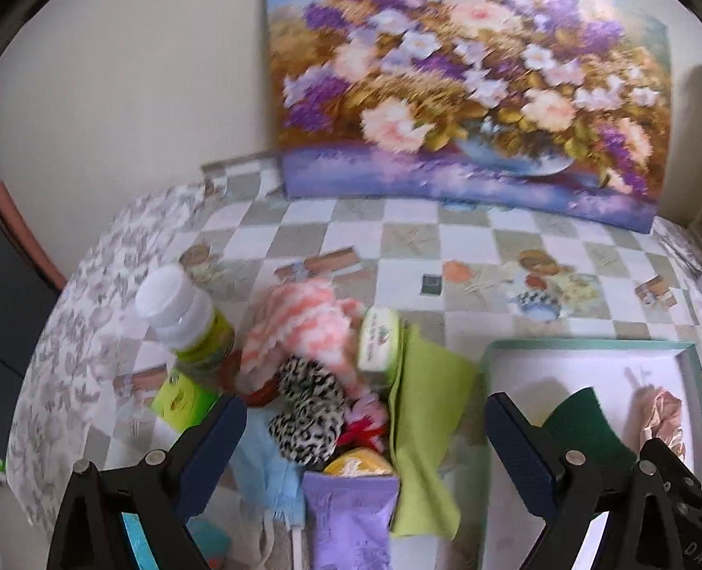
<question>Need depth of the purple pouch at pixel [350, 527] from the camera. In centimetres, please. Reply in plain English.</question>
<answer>From the lens, the purple pouch at pixel [350, 527] is about 14.1 centimeters away.</answer>
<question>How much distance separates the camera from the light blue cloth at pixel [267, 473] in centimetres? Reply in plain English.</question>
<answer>In camera coordinates, the light blue cloth at pixel [267, 473] has a depth of 17.0 centimeters.</answer>
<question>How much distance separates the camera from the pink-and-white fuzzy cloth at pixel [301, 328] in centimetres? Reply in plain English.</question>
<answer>Judging by eye, the pink-and-white fuzzy cloth at pixel [301, 328] is 20.6 centimeters from the camera.</answer>
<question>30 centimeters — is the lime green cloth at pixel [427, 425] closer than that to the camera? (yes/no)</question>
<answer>Yes.</answer>
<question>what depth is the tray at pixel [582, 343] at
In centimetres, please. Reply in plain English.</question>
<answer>The z-distance from the camera to the tray at pixel [582, 343] is 19.9 centimeters.</answer>
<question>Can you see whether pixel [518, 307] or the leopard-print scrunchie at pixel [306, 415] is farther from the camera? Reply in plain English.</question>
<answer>Between pixel [518, 307] and the leopard-print scrunchie at pixel [306, 415], the more distant from the lens is pixel [518, 307].</answer>
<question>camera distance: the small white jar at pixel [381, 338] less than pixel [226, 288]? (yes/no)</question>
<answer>Yes.</answer>
